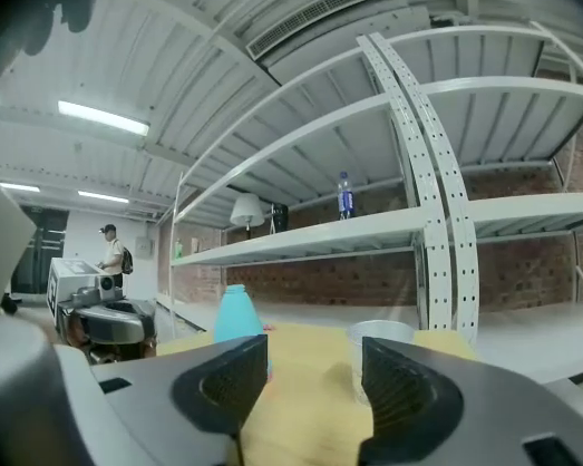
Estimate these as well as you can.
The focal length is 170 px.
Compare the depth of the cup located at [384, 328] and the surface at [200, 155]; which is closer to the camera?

the cup located at [384, 328]

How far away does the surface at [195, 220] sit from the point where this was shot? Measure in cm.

156.1 cm

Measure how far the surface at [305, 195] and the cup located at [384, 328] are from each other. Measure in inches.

44.2 in

